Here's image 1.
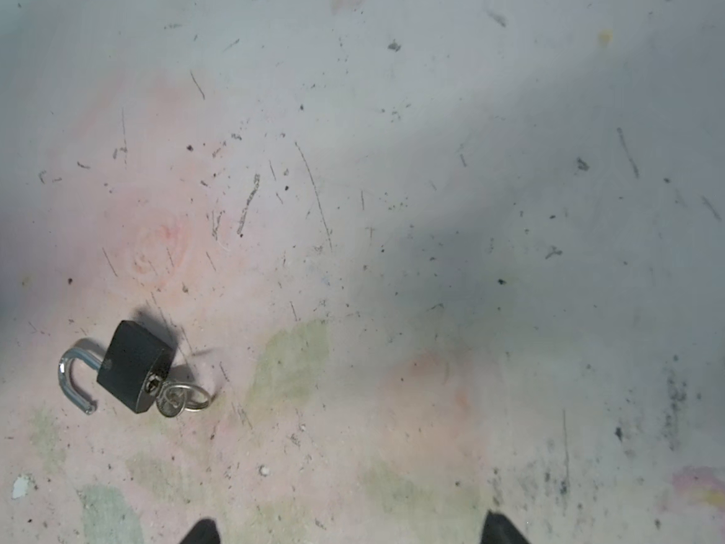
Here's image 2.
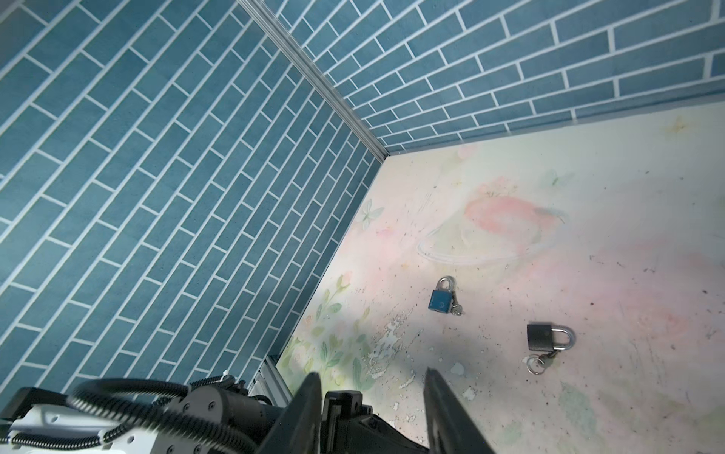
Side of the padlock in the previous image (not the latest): left.
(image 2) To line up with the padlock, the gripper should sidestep right.
